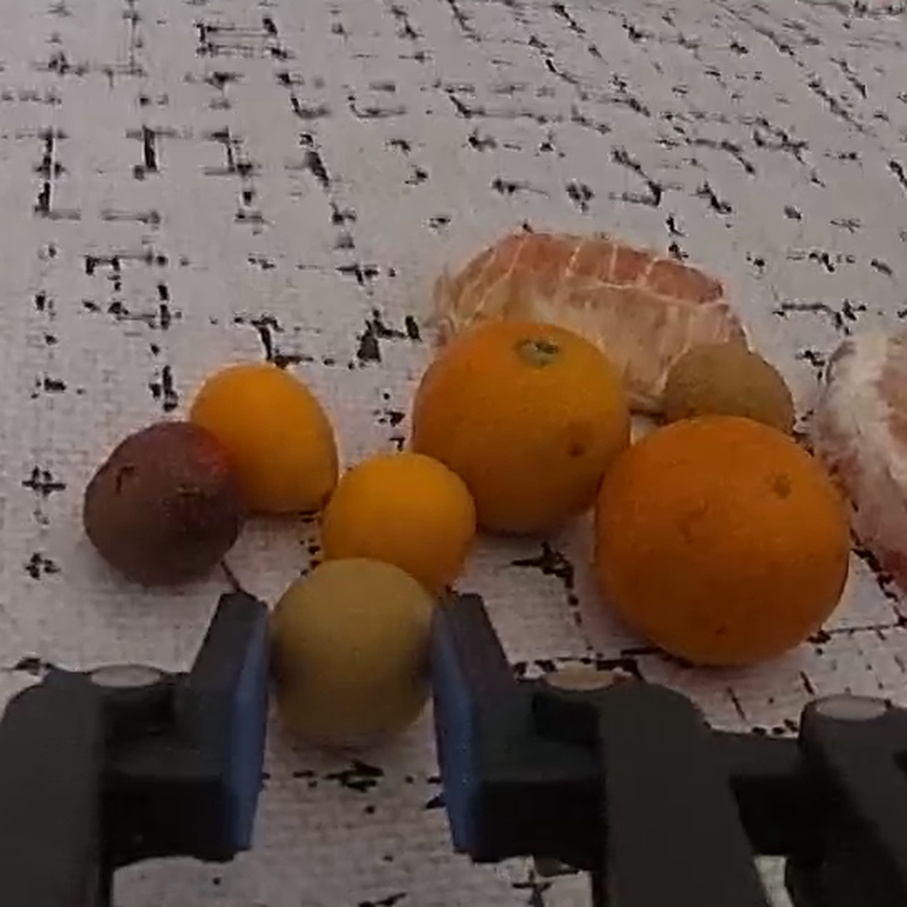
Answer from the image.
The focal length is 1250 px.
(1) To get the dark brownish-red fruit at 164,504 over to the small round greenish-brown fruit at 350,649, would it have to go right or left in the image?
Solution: right
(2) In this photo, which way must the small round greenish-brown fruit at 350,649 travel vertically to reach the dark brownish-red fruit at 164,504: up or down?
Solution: up
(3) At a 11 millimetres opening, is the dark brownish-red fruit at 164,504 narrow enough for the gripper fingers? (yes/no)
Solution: no
